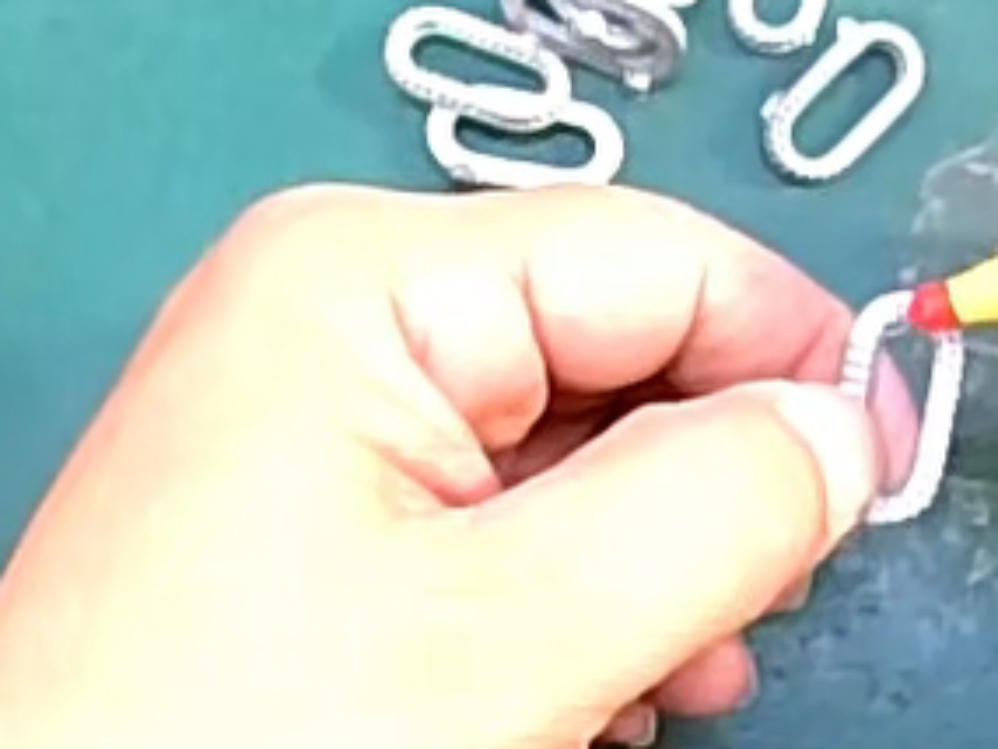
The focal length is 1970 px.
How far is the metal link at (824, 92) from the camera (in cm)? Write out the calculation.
Edges: (909, 30), (777, 174)
True size ≈ 2.6 cm
Apparent size = √((909 − 777)² + (174 − 30)²) = 195 px
Depth = focal length × true size / apparent size = 1970 × 2.6 / 195 = 26.3 cm
